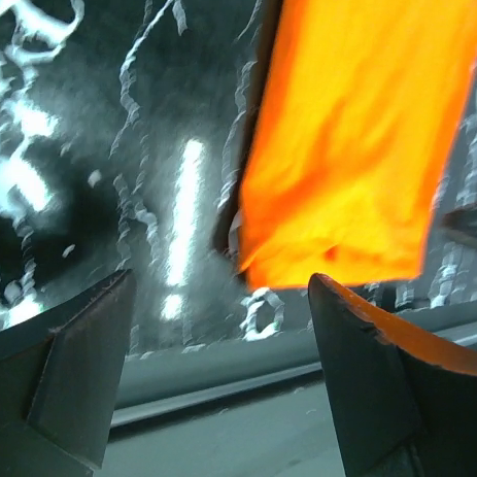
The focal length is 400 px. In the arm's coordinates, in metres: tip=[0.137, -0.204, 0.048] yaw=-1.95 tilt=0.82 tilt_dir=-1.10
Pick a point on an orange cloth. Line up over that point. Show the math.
Orange cloth: at (371, 74)
Going straight down, the gripper lands at: (169, 254)
Gap right in the picture ≈ 0.117 m
Gap up in the picture ≈ 0.084 m
Picture right, in the arm's axes = (cos(yaw), sin(yaw)) = (cos(-1.95), sin(-1.95)) = (-0.370, -0.929)
Picture up, in the arm's axes = (-sin(yaw), cos(yaw)) = (0.929, -0.370)
Move = gap right × picture right + gap up × picture up = 0.117 × (-0.370, -0.929) + 0.084 × (0.929, -0.370) = (0.035, -0.140) m
Goal = tip + move = (0.137, -0.204) + (0.035, -0.140) = (0.172, -0.344) m
Distance to move = √(0.035² + (-0.140)²) = 0.144 m
Lined up already (within 0.02 m)? 0.144 ≥ 0.02, so no
